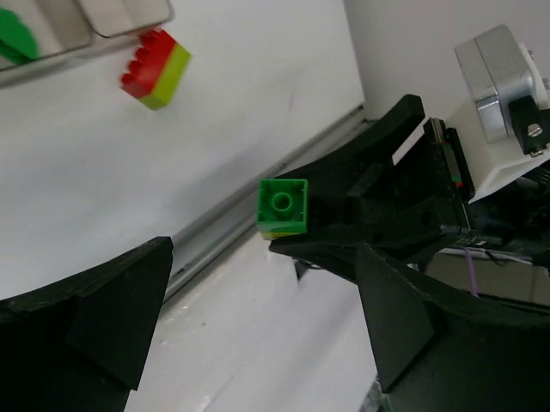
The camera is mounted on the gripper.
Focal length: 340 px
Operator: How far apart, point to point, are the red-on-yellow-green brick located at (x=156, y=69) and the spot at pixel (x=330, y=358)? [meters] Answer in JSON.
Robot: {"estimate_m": 0.558}
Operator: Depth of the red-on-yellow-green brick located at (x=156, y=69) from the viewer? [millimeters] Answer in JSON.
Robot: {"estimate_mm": 319}
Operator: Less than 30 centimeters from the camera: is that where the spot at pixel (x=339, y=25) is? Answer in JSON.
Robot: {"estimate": false}
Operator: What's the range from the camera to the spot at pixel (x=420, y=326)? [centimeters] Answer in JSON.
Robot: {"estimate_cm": 8.2}
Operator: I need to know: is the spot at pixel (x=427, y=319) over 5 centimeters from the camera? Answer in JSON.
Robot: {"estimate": true}
